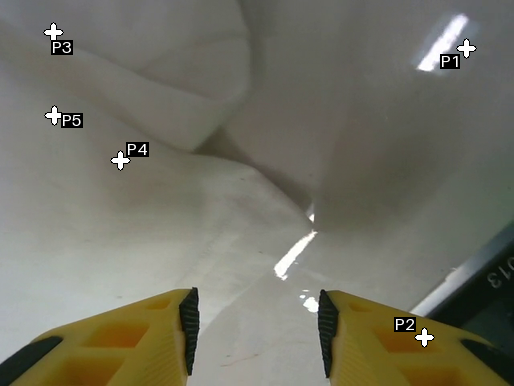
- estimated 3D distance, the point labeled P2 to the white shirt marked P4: 98 millimeters.
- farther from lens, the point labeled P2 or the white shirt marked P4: The white shirt marked P4.
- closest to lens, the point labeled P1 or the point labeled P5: The point labeled P1.
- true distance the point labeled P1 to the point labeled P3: 109 millimeters.
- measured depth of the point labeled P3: 86 millimeters.
